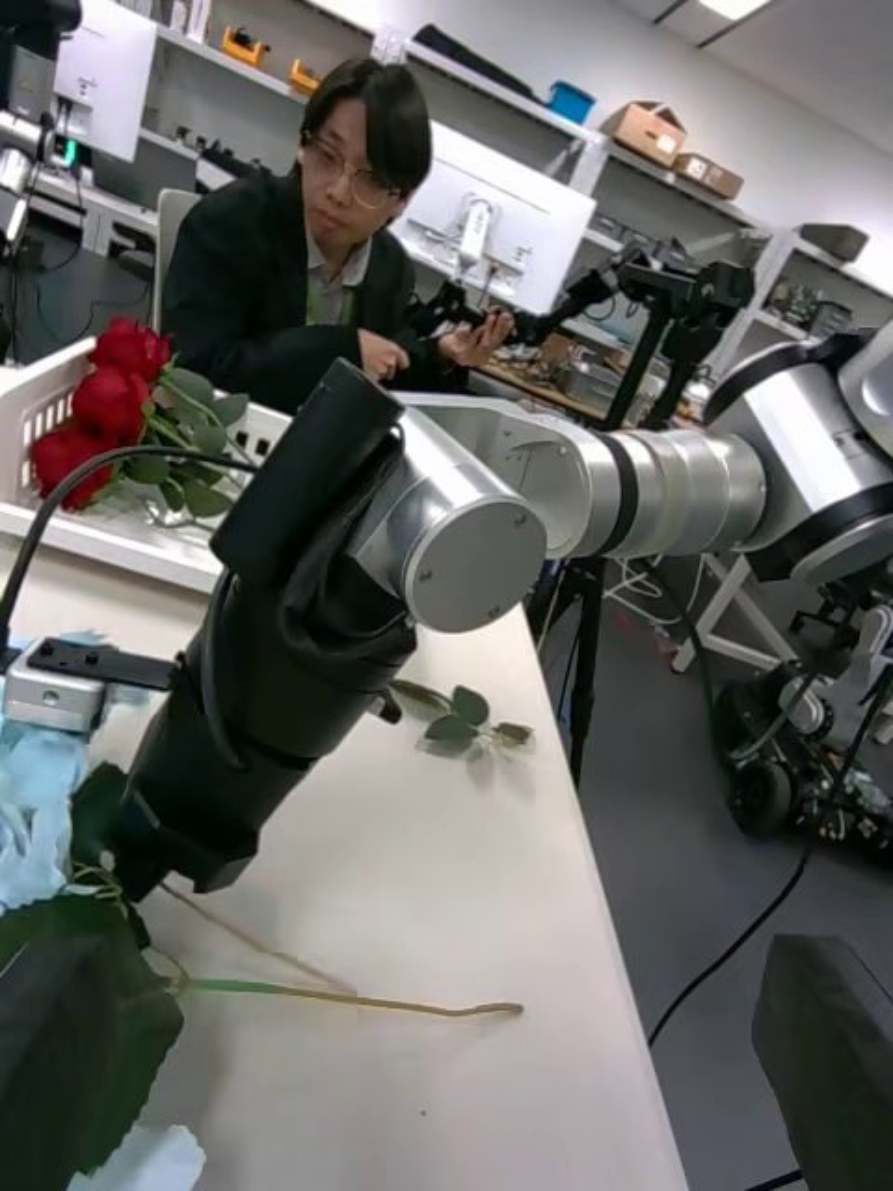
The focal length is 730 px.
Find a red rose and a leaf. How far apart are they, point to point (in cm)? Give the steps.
Red rose: pixel (125, 345), depth: about 70.2 cm
Leaf: pixel (475, 709), depth: about 66.0 cm
Offset across the image: about 48.3 cm
Depth offset = 70.2 - 66.0 = 4.2 cm
Distance = sqrt(offset across the image^2 + depth offset^2) = sqrt(48.3^2 + 4.2^2) = 48.5 cm
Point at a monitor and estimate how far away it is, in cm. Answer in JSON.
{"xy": [479, 216], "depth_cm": 239.2}
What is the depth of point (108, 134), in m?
2.452
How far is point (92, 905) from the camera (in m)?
0.284
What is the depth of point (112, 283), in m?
4.097
